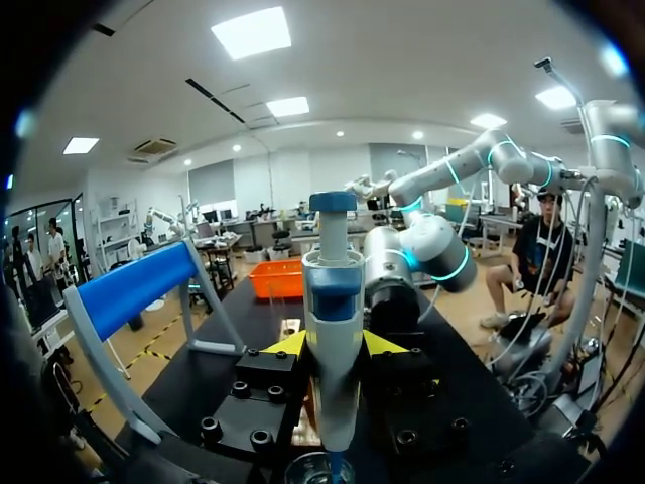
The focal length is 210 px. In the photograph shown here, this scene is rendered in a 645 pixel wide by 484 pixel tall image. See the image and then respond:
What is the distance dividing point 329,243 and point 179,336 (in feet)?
7.526

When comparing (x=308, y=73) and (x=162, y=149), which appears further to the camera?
(x=162, y=149)

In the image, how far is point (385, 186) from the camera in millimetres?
1848

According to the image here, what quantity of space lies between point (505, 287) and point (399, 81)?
3.041m

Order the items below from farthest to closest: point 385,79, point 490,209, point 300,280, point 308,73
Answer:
point 490,209, point 385,79, point 308,73, point 300,280

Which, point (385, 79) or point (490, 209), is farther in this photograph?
point (490, 209)

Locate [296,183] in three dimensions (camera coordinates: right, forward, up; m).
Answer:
(-0.925, 5.205, 1.769)

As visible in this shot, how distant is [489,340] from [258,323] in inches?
66.51

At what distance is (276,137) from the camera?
3.947 metres

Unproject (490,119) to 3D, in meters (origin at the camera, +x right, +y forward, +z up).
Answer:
(2.937, 2.596, 2.489)

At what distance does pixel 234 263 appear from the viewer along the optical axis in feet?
13.139

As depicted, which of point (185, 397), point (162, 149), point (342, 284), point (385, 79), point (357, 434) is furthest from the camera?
point (162, 149)

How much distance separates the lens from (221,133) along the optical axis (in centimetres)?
321.9

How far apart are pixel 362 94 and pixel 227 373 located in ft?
11.175

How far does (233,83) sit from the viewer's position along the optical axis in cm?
170.4

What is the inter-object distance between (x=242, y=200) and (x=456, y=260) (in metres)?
5.783

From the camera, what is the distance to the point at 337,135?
4.274m

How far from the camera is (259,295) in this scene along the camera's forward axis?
70.7 centimetres

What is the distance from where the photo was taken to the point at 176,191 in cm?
463.0

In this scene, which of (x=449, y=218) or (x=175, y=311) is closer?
(x=175, y=311)

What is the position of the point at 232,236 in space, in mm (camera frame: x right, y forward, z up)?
(-1179, 2309, 188)

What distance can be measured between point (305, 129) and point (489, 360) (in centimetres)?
440.4

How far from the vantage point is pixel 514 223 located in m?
2.288
